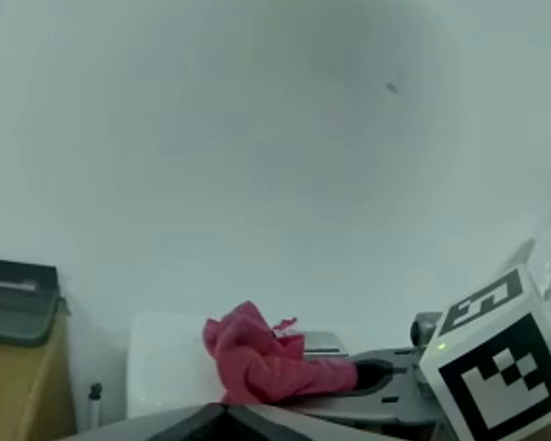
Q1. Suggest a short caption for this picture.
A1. Crumpled red cloth beside a marker cube

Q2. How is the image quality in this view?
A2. The image is dim and a bit soft, with a greenish-grey tint.

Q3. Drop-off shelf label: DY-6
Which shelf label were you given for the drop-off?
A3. DY-6

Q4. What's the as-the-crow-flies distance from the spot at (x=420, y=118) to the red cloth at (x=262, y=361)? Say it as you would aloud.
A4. forty-four centimetres

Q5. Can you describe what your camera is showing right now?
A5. A crumpled pinkish-red cloth sits near the bottom of the view, next to a grey mechanical part and a white cube with black square marker patterns. A brown box-like object with a dark grey item on top is at the left. Most of the view is a plain, pale wall-like surface.

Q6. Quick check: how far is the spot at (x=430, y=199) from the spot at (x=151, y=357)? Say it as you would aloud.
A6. fifty-one centimetres

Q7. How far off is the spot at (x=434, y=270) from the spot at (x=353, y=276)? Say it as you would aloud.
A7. twenty-two centimetres

